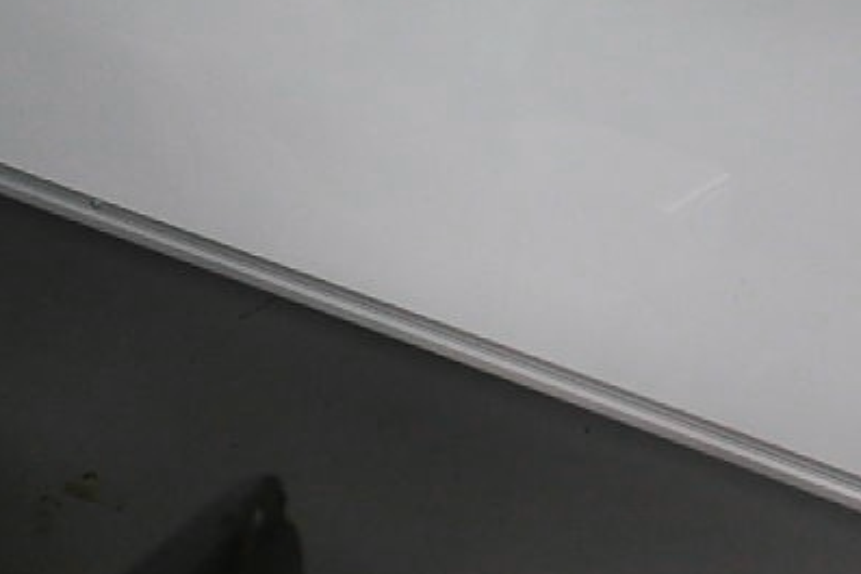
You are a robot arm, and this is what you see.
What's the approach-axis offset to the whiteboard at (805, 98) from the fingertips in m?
Estimated 0.274m.
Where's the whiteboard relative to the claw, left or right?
Right.
